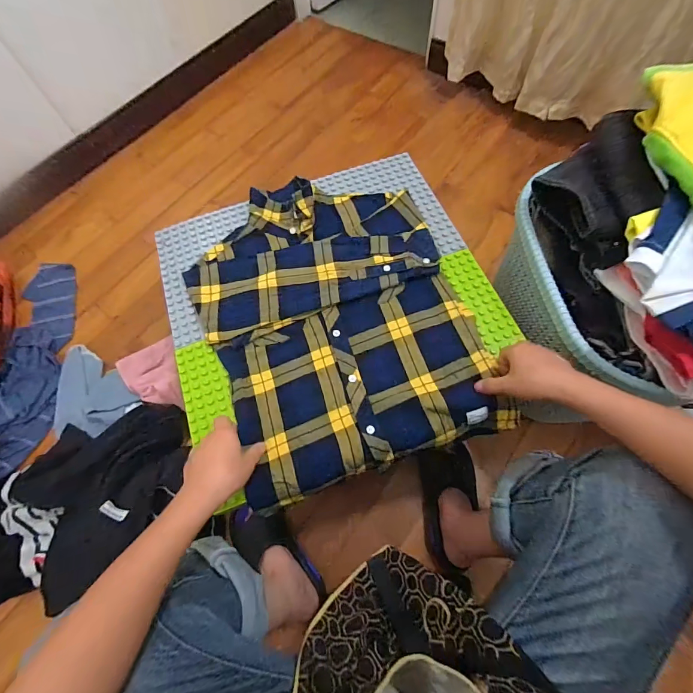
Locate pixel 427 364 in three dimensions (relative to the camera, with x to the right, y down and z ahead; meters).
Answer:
(0.118, 0.027, 0.525)

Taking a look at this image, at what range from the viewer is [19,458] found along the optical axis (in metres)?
0.807

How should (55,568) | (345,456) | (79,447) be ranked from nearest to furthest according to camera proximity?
(345,456) → (55,568) → (79,447)

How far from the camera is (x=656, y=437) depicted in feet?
1.055

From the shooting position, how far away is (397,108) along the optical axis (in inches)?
47.68

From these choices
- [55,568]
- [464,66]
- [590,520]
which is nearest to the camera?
[590,520]

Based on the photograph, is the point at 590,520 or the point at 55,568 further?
the point at 55,568

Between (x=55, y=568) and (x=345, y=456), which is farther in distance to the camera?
(x=55, y=568)

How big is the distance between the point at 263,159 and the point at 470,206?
0.652 m

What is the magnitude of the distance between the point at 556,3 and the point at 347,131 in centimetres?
61.1

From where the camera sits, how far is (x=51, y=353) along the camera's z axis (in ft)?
2.966

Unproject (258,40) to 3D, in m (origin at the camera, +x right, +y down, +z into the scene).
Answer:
(-0.320, -1.115, 1.318)

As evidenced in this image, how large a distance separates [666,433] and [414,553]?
51.7cm

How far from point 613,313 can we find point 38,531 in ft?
3.567

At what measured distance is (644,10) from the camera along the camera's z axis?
0.779 m

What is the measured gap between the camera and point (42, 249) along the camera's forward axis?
1019mm

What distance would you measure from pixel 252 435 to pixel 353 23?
1.704 m

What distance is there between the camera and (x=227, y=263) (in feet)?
2.002

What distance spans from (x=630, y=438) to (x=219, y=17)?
1.910 m

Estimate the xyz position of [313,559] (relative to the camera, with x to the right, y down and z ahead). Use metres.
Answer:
(-0.064, 0.416, 0.707)

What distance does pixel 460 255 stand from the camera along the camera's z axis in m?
0.608

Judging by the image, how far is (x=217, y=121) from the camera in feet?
3.988

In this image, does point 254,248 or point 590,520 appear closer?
point 590,520
